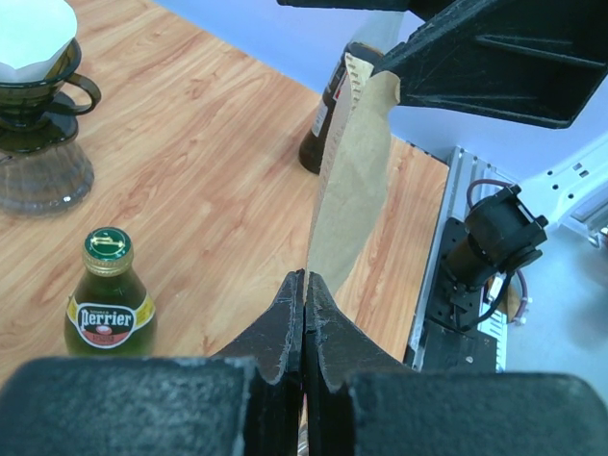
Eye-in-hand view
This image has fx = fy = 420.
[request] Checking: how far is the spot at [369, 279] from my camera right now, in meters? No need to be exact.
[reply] Close to 0.54 meters.
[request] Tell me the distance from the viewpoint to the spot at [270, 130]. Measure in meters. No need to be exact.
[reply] 0.65 meters from the camera.
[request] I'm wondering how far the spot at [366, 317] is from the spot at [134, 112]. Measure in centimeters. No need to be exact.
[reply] Close to 42 centimeters.
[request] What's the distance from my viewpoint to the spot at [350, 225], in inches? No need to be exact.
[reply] Depth: 6 inches.
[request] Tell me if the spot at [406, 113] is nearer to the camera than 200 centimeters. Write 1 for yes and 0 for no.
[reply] 1
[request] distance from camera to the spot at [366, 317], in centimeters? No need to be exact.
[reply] 50 centimeters from the camera.
